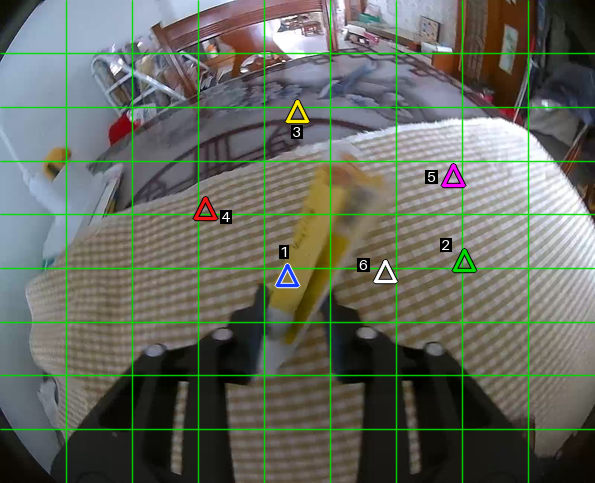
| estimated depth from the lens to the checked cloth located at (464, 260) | 135mm |
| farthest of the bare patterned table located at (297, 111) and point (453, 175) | the bare patterned table located at (297, 111) |
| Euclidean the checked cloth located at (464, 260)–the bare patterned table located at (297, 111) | 258mm |
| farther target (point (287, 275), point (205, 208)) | point (205, 208) |
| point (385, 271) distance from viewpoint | 146mm |
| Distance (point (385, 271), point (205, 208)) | 166mm |
